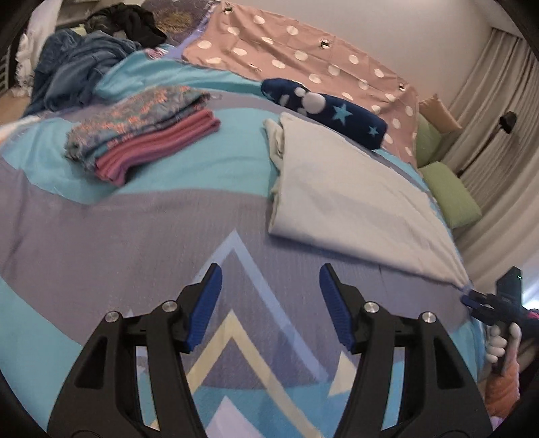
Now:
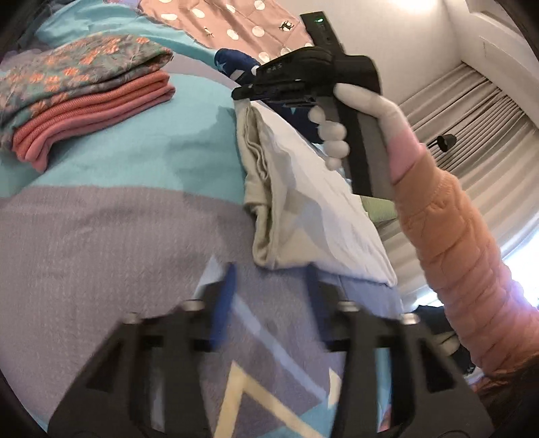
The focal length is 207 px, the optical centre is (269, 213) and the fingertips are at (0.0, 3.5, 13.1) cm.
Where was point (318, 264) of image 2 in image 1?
[350, 250]
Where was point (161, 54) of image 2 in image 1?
[201, 97]
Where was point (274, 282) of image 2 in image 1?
[290, 255]
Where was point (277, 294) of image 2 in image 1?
[293, 263]
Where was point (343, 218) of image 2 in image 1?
[393, 214]
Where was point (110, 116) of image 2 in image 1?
[170, 146]
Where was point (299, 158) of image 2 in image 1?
[337, 158]
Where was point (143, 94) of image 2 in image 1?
[194, 127]
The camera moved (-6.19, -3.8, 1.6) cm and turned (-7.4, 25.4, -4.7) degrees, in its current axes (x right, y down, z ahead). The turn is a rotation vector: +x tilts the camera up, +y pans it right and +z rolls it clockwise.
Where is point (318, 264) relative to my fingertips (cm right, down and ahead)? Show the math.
Same point in image 1: (350, 250)
Lens distortion: small
Corrected for the turn = (350, 250) rotated by (7.4, -25.4, 4.7) degrees = (252, 223)
Parallax in x = 252 - 318 = -66 px
Pixels from centre = 252 - 269 = -17 px
Depth = (focal length · move right - pixels from centre · move ahead) / parallax = (207 · (-6.19) - (-17) · 1.6) / (-66) = (-1281.33 - (-27.2)) / (-66) = -1254.13 / (-66) = 19.0 cm
Right of the camera ≈ 4.7 cm
Down from the camera ≈ 4.8 cm
Offset = (right, down, depth) - fingertips = (4.7, 4.8, 19.0) - (0.0, 3.5, 13.1) = (4.7, 1.3, 5.9) cm
Would the fingertips close on that exact spot? no
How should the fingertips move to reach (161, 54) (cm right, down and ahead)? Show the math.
Same point in image 1: (201, 97)
Lens distortion: too large to triangulate
Estimated depth ≈ 15.7 cm
Right of the camera ≈ -12.1 cm
Down from the camera ≈ -17.9 cm
Offset = (right, down, depth) - fingertips = (-12.1, -17.9, 15.7) - (0.0, 3.5, 13.1) = (-12.1, -21.4, 2.6) cm
Would the fingertips close on that exact spot? no
